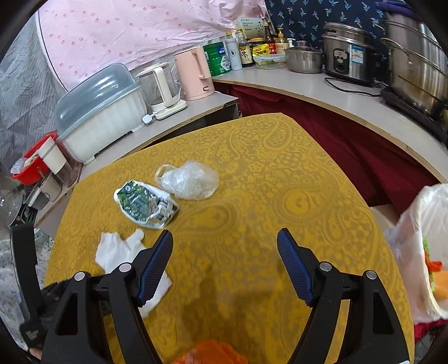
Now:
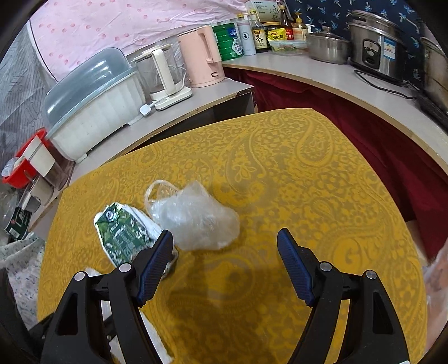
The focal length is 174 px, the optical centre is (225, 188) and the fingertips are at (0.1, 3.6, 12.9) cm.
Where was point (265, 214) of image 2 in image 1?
[238, 179]
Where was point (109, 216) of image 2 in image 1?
[128, 189]
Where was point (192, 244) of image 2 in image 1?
[190, 194]
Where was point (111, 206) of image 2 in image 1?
[129, 182]
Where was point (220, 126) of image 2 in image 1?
[209, 129]
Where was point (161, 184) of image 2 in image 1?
[167, 167]
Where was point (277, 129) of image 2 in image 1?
[250, 128]
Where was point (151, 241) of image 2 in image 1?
[160, 201]
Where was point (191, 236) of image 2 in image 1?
[189, 189]
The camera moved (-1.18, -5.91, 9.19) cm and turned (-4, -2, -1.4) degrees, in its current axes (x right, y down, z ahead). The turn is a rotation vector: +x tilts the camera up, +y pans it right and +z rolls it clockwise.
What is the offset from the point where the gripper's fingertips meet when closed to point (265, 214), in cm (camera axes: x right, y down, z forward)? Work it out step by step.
In image 1: (238, 179)
Lens distortion: small
Without the rotation = (238, 179) rotated by (4, 2, 1.4) degrees = (245, 167)
Shift in y = 167 - 214 = -47 px
Pixels from centre = 167 - 188 = -21 px
Depth = (focal length * move down - pixels from centre * move ahead) / shift = (174 * (-5.91) - (-21) * 9.19) / (-47) = (-1028.34 - (-192.99)) / (-47) = -835.35 / (-47) = 17.8 cm
Right of the camera = (x - centre x) * depth / focal length = (265 - 225) * 17.8 / 174 = 4.1 cm
Down from the camera = (y - centre y) * depth / focal length = (214 - 188) * 17.8 / 174 = 2.7 cm
From the fingertips = (right, down, depth) - fingertips = (4.1, 2.7, 17.8) - (0.1, 3.6, 12.9) = (4.0, -0.9, 4.9) cm
Between the fingers? no
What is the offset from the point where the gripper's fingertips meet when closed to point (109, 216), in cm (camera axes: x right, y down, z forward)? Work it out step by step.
In image 1: (128, 189)
Lens distortion: too large to triangulate
Estimated depth ~ 19.1 cm
Right of the camera ~ -15.3 cm
Down from the camera ~ 3.8 cm
From the fingertips = (right, down, depth) - fingertips = (-15.3, 3.8, 19.1) - (0.1, 3.6, 12.9) = (-15.4, 0.2, 6.2) cm
Between the fingers? no
